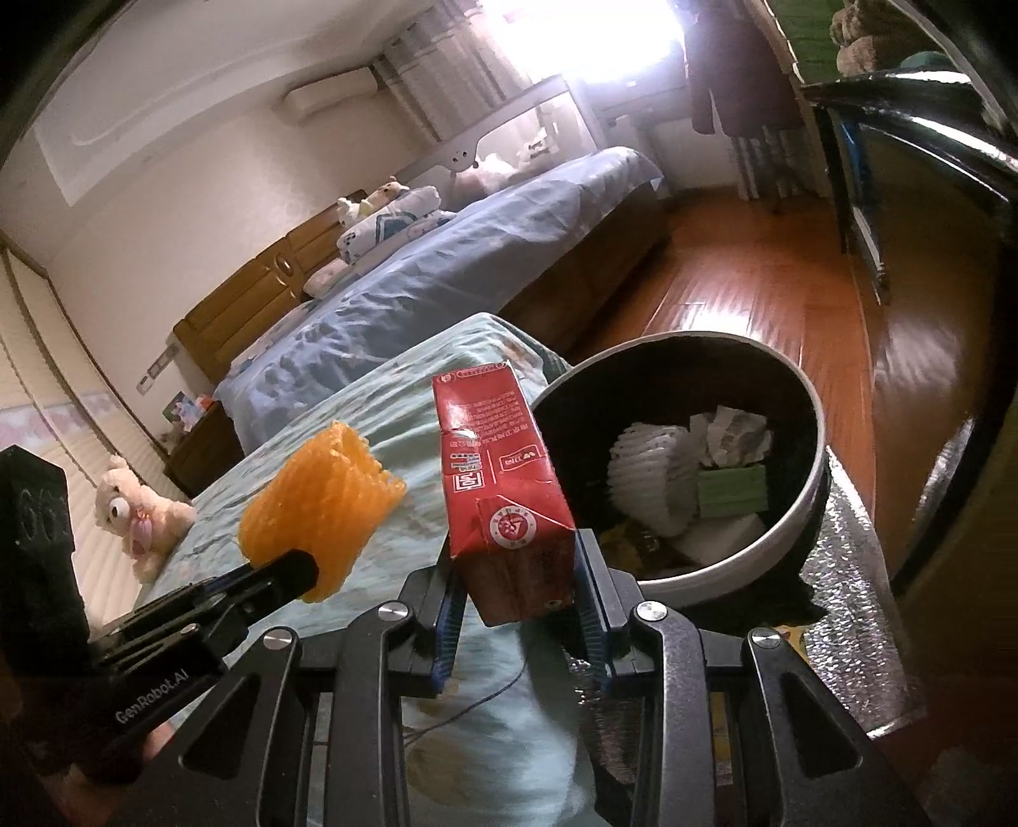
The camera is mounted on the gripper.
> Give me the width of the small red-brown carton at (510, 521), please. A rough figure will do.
3 centimeters
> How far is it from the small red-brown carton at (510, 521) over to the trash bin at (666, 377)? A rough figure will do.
23 centimeters
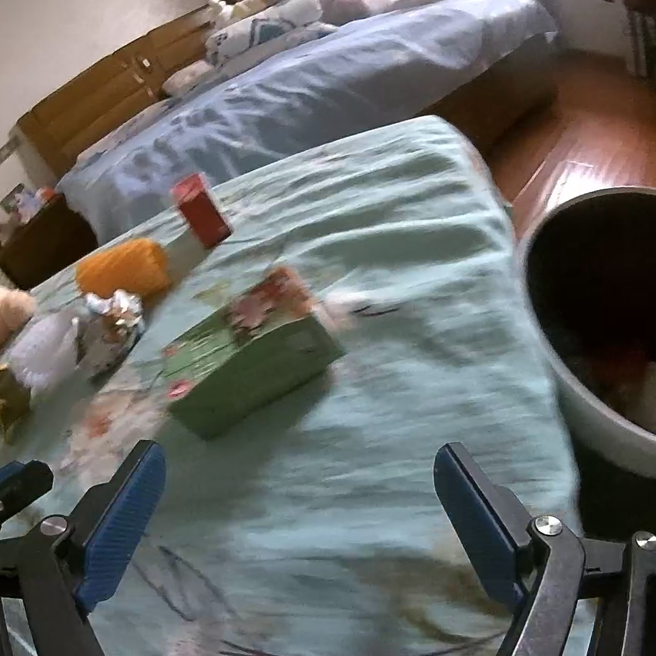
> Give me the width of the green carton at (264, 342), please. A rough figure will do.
5 centimeters
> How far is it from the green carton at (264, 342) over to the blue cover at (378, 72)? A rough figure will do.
76 centimeters
